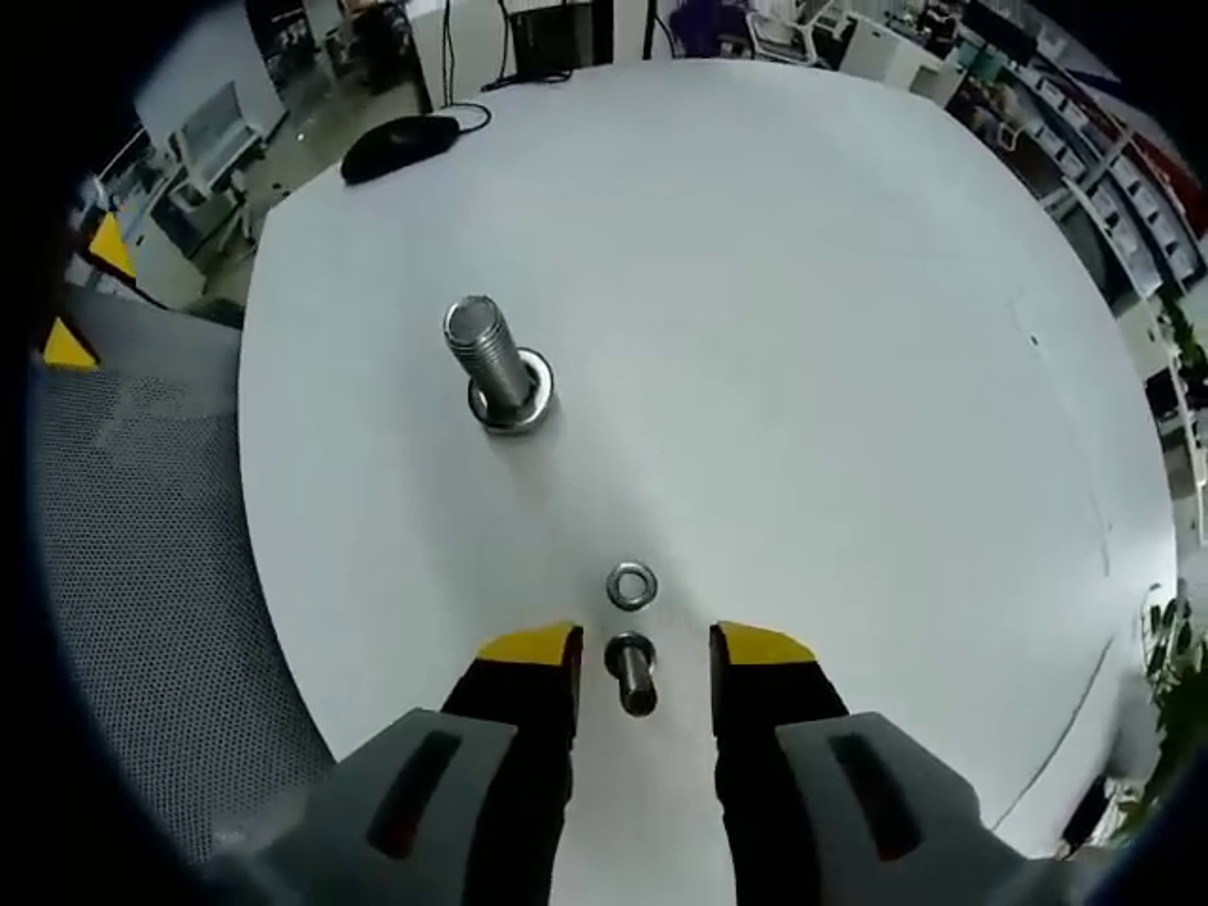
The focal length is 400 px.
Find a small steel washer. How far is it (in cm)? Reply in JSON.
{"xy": [631, 603], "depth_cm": 15.0}
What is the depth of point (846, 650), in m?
0.14
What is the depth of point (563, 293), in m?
0.19
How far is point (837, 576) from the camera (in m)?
0.15
